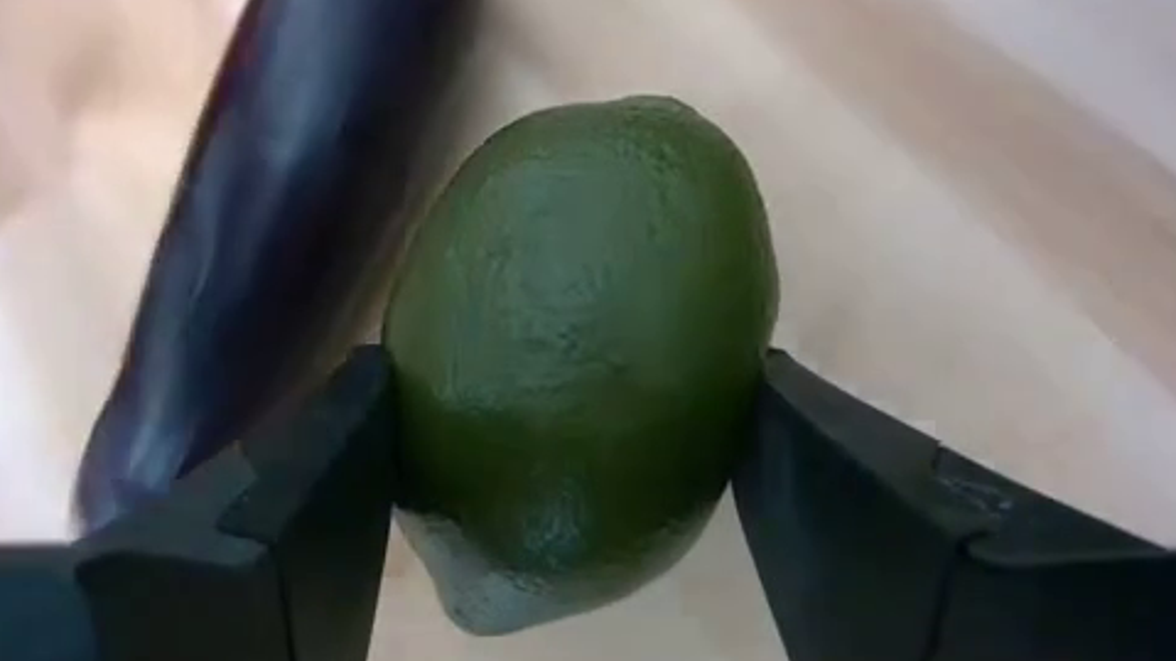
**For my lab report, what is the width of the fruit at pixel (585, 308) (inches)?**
around 1.7 in

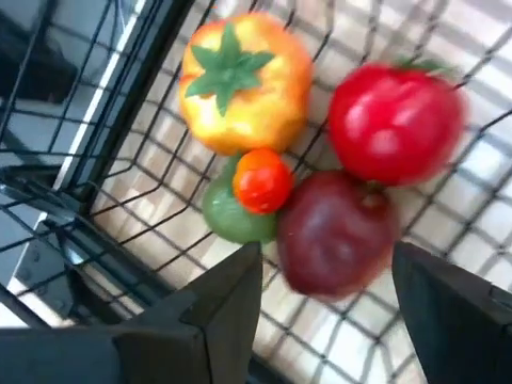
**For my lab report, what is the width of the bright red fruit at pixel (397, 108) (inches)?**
around 2.5 in

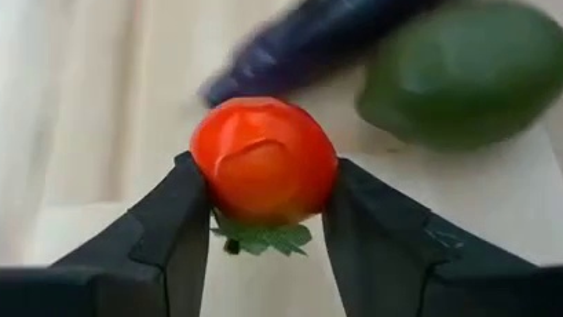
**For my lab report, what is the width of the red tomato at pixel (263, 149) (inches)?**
around 1.0 in

